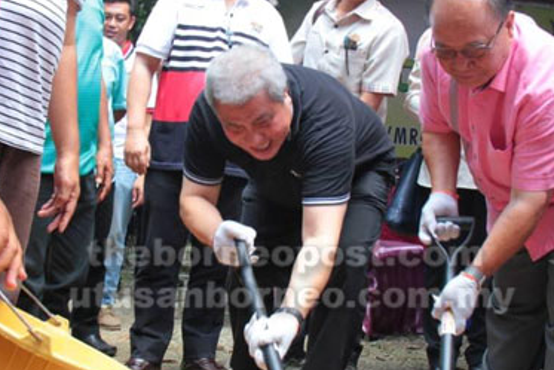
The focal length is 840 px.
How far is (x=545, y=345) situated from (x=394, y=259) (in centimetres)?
180

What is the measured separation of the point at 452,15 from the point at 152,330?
192 centimetres

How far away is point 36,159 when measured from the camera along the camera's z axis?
240 cm

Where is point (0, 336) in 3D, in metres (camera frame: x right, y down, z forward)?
(-0.40, 0.22, 1.23)

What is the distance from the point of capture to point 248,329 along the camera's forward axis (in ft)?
8.55

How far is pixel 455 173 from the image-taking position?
3.15 m

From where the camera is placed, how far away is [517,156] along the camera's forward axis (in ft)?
8.55

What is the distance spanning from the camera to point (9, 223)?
1.61 metres

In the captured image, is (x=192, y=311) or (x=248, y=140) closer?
(x=248, y=140)

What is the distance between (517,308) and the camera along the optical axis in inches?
116

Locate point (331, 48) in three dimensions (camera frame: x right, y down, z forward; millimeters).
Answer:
(268, -665, 4126)

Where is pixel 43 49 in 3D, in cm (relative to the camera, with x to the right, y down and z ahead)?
(-66, -38, 238)

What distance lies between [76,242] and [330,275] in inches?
49.3

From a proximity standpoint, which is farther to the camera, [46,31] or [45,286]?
[45,286]

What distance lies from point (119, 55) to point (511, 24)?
9.23ft

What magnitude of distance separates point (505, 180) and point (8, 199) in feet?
5.16

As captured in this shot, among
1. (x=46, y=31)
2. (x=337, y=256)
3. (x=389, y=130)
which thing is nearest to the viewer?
(x=46, y=31)

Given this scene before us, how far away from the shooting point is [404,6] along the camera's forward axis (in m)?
5.88

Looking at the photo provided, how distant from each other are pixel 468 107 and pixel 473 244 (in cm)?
127

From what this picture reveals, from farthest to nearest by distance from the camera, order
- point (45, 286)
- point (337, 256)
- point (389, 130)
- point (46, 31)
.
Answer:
1. point (389, 130)
2. point (45, 286)
3. point (337, 256)
4. point (46, 31)

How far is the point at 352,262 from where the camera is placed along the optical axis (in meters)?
2.93

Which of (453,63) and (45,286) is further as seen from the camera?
(45,286)

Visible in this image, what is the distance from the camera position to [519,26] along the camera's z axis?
106 inches
